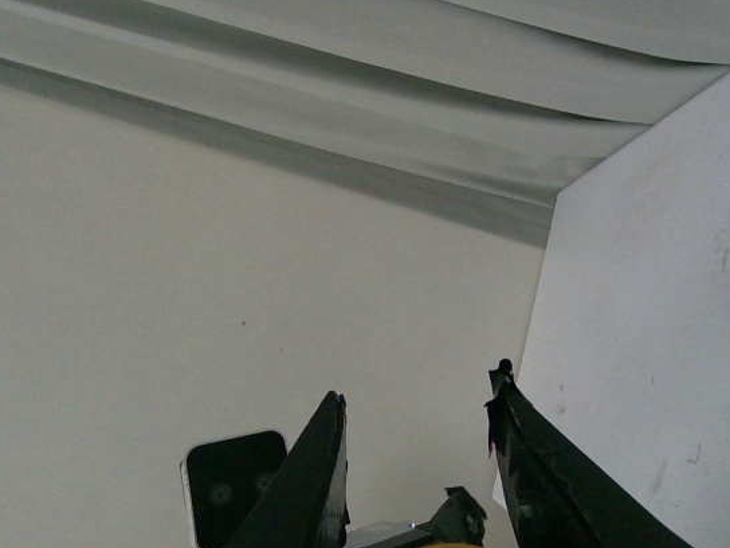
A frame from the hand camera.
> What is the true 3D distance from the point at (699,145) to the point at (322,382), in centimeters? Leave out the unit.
55.7
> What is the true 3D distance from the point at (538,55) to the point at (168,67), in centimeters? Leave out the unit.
43.5
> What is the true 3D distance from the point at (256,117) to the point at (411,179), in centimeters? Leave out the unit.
24.9
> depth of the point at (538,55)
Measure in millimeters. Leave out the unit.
495
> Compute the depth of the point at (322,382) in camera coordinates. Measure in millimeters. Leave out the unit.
800
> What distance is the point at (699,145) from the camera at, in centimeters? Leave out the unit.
50.4
